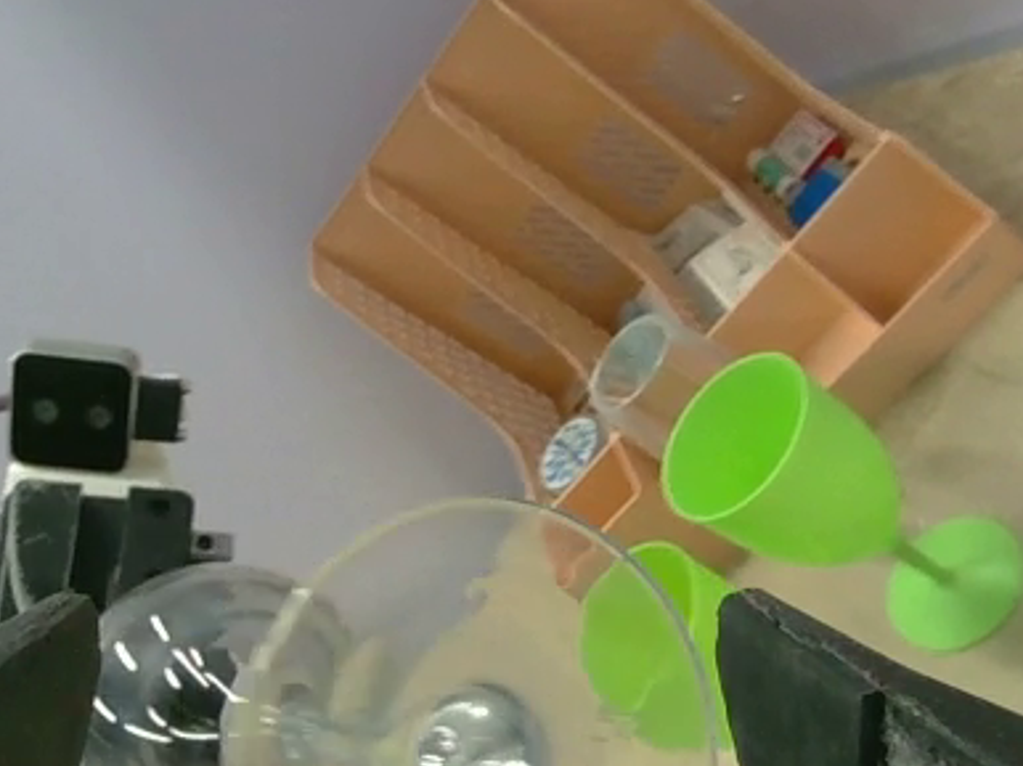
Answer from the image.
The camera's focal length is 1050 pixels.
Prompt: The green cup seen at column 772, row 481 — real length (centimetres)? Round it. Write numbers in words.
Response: eleven centimetres

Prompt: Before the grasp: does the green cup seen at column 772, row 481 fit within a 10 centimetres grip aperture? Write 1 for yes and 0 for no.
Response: 1

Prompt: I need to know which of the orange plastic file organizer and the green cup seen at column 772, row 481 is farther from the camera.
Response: the orange plastic file organizer

